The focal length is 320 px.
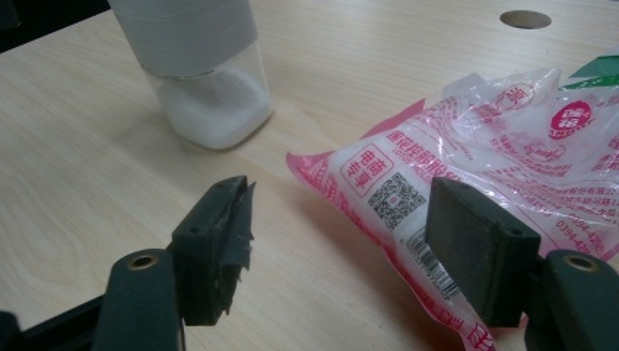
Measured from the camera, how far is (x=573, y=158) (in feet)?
0.498

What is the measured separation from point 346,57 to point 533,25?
203 millimetres

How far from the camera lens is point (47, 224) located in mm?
218

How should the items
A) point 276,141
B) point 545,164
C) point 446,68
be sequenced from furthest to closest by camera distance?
point 446,68 > point 276,141 > point 545,164

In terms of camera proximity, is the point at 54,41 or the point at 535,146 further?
the point at 54,41

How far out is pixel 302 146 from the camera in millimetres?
244

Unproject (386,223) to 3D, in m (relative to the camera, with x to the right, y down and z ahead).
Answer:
(0.036, 0.022, 0.147)

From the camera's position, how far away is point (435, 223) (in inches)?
3.73

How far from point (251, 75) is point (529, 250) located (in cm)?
20.8

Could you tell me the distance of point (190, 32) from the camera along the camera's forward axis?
0.597 feet

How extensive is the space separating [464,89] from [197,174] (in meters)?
0.189

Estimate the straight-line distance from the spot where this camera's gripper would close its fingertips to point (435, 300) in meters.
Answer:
0.064

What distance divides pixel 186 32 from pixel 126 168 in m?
0.125

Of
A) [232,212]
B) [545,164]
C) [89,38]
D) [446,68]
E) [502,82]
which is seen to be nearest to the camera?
[232,212]

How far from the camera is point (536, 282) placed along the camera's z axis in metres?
0.065

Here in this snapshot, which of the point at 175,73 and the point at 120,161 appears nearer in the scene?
the point at 175,73

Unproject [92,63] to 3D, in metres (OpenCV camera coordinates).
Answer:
(-0.264, -0.136, 0.384)

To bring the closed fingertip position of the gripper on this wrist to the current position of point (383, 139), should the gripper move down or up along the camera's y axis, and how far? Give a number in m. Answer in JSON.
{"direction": "up", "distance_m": 0.026}

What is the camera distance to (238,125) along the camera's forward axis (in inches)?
9.51

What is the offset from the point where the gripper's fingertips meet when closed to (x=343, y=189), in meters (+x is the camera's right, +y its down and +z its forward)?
(0.010, 0.001, 0.058)

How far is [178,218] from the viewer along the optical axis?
21.0 cm

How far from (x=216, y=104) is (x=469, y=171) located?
0.549 feet

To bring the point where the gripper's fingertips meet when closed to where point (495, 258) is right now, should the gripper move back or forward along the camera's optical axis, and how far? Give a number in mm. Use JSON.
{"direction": "back", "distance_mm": 44}

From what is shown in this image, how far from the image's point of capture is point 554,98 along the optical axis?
0.585ft

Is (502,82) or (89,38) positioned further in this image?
(89,38)

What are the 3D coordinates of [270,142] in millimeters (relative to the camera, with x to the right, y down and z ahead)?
(-30, -26, 251)

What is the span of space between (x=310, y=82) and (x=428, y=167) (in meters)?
0.187
